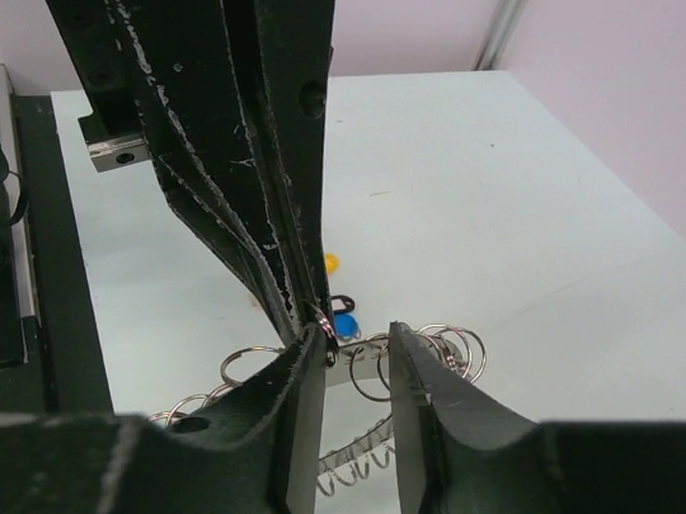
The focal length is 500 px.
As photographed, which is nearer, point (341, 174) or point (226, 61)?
point (226, 61)

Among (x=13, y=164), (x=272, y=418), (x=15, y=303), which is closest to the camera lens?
(x=272, y=418)

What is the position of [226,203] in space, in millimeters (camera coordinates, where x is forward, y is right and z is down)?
(135, -31, -14)

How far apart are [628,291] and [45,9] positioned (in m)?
0.72

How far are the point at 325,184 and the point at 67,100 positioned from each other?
12.31 inches

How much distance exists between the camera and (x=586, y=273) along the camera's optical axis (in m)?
0.55

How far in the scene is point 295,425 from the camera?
0.294ft

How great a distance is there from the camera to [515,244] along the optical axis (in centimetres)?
56.3

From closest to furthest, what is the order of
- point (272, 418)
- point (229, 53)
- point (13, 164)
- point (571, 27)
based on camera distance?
1. point (272, 418)
2. point (229, 53)
3. point (13, 164)
4. point (571, 27)

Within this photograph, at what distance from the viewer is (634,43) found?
63.9cm

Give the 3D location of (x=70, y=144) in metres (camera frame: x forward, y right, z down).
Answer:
(0.538, -0.289, -0.120)

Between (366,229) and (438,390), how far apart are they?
17.61 inches

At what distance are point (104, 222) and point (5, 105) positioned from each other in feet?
0.66

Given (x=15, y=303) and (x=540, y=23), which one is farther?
(x=540, y=23)

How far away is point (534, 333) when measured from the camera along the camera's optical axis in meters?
0.48

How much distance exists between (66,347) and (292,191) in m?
0.34

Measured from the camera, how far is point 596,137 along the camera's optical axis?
0.71m

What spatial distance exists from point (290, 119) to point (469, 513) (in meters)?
0.10

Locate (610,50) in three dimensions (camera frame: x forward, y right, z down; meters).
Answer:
(0.671, 0.365, -0.282)

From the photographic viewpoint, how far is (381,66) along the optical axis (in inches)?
31.04

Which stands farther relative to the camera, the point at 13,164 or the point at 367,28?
the point at 367,28

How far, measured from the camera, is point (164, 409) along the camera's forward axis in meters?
0.37

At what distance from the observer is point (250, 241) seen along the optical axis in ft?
0.47
